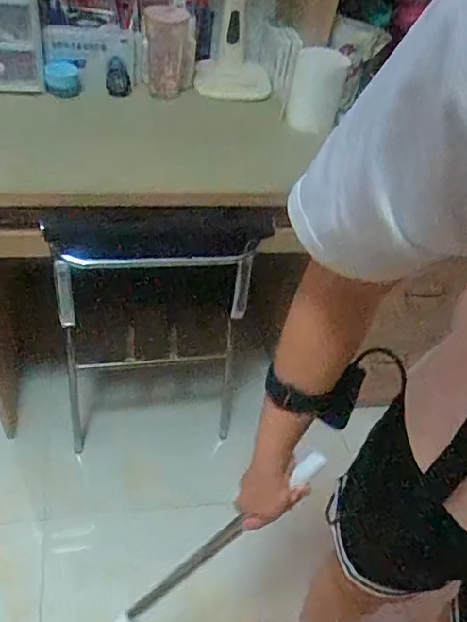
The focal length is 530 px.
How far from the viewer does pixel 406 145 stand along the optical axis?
0.289 meters

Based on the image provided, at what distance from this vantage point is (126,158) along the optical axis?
1.123 metres

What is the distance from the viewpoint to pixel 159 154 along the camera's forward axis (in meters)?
1.155

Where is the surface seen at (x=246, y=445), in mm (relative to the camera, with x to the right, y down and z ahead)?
(34, 365, 1408)

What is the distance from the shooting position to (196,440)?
1439mm

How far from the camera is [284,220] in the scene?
918 mm

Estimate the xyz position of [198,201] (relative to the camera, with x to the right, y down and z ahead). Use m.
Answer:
(-0.059, -0.179, 0.873)

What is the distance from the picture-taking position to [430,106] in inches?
10.14

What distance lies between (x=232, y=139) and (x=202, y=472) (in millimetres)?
862

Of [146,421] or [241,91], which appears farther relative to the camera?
[146,421]

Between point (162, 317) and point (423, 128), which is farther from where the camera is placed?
point (162, 317)

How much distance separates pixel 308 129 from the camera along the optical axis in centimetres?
116.6

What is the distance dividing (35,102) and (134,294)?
42.6 cm

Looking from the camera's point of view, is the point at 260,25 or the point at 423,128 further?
the point at 260,25

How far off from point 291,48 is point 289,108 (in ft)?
0.402

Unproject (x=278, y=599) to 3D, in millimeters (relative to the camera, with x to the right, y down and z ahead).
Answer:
(92, 595, 1066)

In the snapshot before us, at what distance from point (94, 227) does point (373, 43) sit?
69.6cm

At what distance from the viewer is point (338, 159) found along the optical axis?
35.1 cm

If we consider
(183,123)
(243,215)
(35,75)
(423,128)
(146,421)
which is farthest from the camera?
(146,421)

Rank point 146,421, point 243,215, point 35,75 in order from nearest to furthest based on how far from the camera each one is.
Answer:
1. point 243,215
2. point 35,75
3. point 146,421

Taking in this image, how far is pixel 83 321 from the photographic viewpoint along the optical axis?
1.042m

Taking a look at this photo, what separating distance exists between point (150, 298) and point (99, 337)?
13.8cm

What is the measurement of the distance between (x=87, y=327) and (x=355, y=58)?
0.771 metres
